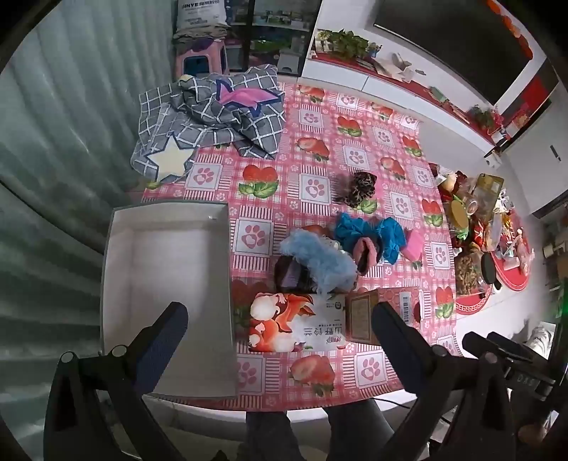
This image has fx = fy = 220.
Could you work out the distance between the spot at pixel <298, 214> and the spot at pixel <384, 340> in cm? Digits only.

36.7

Which is nearer to us in this shot, the spot at pixel <384, 340> or the spot at pixel <286, 174>?

spot at pixel <384, 340>

What's the depth to the spot at pixel <367, 66> in cm? Digits only.

128.7

From the viewpoint of this shot, is the spot at pixel <157, 342> under 3 cm away? Answer yes or no.

No

How far off is the spot at pixel <458, 298> from whoever took this picture in cm? Digits only.

64.9

Depth ordering question: the spot at pixel <318, 365> in front of the spot at pixel <298, 214> relative to the camera? Answer yes or no.

Yes

